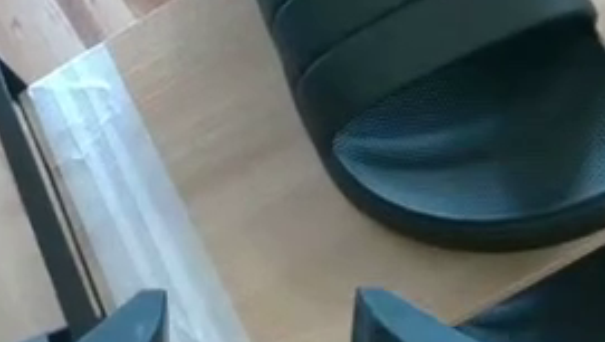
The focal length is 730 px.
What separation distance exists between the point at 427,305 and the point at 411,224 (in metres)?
0.029

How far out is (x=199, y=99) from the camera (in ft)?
1.053

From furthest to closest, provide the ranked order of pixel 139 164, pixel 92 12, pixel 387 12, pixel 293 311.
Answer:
1. pixel 92 12
2. pixel 139 164
3. pixel 293 311
4. pixel 387 12

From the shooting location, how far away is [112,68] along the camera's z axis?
0.338 metres

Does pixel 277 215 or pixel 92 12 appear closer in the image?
pixel 277 215

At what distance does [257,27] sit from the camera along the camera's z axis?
331mm

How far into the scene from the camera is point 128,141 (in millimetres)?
319

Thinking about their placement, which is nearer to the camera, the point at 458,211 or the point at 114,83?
the point at 458,211

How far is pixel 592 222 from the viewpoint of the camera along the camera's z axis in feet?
0.824

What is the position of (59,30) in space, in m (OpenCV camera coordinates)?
(-0.193, -0.112, 0.558)

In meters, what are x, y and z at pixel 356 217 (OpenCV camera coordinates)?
(0.020, 0.018, 0.285)

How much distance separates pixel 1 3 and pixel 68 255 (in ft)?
1.277

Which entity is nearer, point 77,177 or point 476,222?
point 476,222

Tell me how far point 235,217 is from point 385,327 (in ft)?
0.673

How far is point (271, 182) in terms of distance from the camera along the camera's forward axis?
0.978 ft

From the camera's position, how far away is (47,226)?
0.281 metres

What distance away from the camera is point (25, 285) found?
0.466 metres

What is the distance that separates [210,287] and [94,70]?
12.6cm

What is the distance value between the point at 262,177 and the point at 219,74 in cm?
5.6

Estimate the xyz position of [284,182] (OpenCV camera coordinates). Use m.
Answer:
(-0.008, 0.005, 0.297)

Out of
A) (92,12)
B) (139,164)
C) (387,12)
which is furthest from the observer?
(92,12)

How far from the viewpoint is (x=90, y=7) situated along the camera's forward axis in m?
0.561
